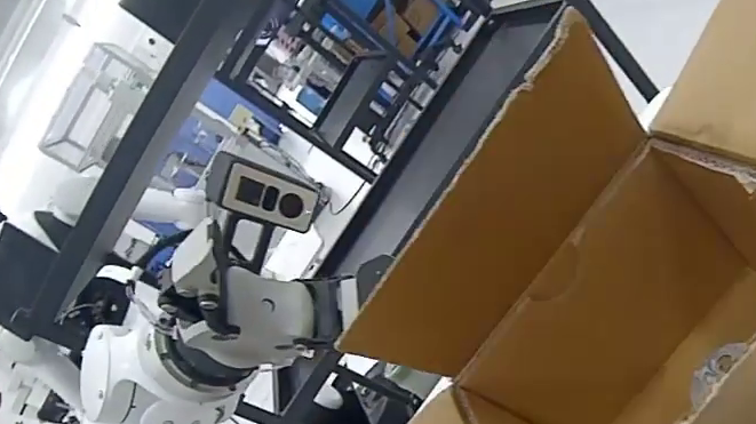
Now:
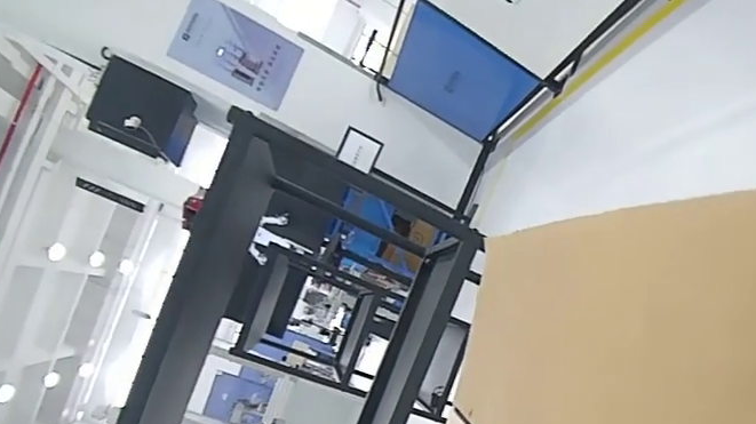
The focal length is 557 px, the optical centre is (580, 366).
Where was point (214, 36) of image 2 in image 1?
out of view
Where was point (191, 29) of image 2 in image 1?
out of view
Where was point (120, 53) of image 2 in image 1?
out of view
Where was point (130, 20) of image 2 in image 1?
out of view
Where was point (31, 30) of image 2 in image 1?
out of view
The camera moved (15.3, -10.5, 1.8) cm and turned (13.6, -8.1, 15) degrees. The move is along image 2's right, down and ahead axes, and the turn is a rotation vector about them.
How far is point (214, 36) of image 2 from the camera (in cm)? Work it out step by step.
In image 1: out of view, so can't triangulate
Estimated depth: about 286.0 cm
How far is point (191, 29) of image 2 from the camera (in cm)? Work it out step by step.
In image 1: out of view, so can't triangulate
Estimated depth: about 281.6 cm
